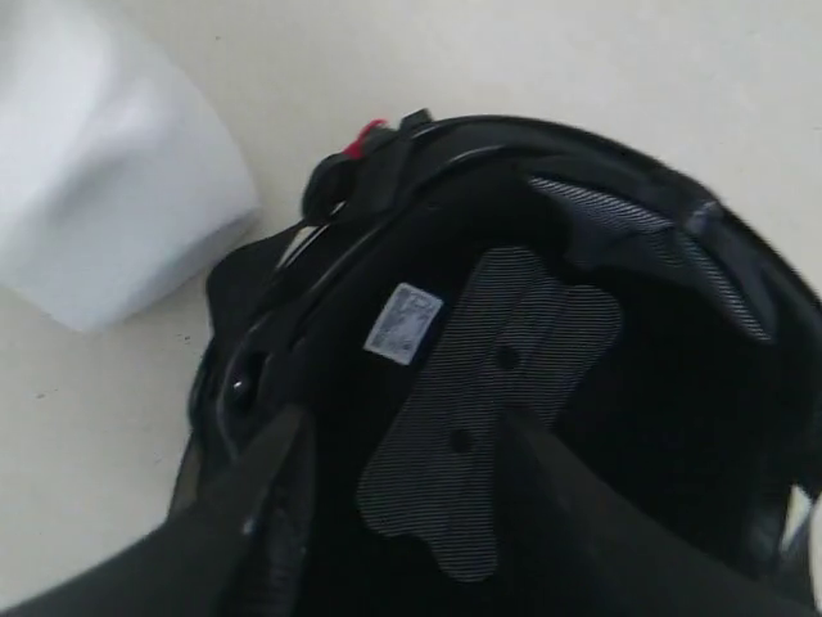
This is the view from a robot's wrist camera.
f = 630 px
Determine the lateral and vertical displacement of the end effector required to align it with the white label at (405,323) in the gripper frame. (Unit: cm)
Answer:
Shift 0.1 centimetres right and 6.1 centimetres down.
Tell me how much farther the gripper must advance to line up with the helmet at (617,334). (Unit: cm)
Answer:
I'd say 17.3 centimetres.
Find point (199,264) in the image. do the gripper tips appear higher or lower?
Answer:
In the image, the gripper tips appear lower than point (199,264).
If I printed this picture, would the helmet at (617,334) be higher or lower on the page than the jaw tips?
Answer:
The helmet at (617,334) is higher in the picture.
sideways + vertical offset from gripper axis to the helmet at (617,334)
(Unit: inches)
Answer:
The gripper should go 4.0 inches right and 2.3 inches down.
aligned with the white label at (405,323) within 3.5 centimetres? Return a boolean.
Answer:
false
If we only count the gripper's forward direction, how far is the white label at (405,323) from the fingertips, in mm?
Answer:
Approx. 193 millimetres.
